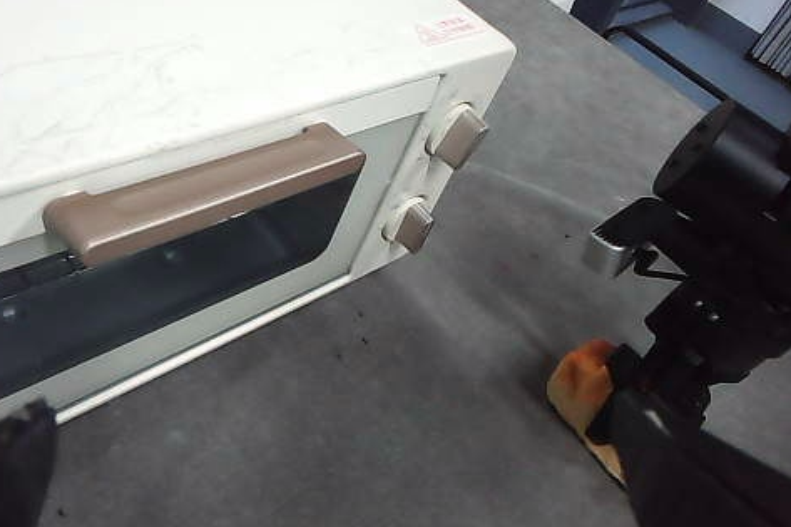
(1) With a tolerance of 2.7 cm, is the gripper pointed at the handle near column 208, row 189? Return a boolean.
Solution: false
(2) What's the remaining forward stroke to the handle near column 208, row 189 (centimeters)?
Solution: 16.8
